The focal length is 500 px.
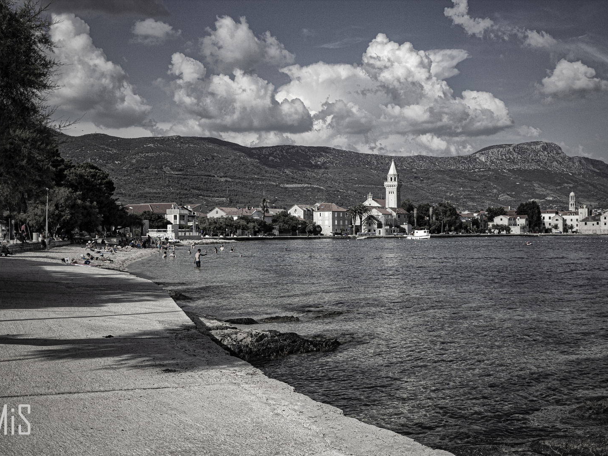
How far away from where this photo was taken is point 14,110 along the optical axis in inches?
599

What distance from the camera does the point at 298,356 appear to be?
42.8 ft

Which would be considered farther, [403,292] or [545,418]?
[403,292]

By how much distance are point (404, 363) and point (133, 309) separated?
8672 millimetres

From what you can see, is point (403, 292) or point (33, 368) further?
point (403, 292)

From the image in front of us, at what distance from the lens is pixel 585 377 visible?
11801mm

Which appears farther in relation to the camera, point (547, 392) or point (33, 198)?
point (33, 198)

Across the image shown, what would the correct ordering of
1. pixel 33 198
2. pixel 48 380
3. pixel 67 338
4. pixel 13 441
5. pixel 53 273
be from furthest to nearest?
pixel 53 273 > pixel 33 198 > pixel 67 338 > pixel 48 380 > pixel 13 441

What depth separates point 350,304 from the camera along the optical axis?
23.7m

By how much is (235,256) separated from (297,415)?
197 ft

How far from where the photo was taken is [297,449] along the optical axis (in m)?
6.02

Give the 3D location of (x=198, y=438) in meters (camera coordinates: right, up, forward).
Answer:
(-1.27, -2.54, 6.08)

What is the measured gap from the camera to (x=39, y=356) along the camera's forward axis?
30.4 feet

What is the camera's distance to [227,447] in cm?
589

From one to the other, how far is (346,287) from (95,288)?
1539 cm

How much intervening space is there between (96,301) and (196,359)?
8.44 m

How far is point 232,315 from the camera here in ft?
65.2

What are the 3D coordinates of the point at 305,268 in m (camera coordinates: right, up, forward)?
(0.19, -3.80, 46.82)

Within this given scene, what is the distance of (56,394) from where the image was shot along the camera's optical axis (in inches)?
284

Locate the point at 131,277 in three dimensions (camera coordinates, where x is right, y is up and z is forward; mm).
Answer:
(-9676, -2788, 28444)

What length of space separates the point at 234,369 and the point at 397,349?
6153 mm

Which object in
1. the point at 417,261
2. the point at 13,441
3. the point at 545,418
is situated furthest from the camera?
the point at 417,261

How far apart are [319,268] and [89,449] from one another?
42.4 meters
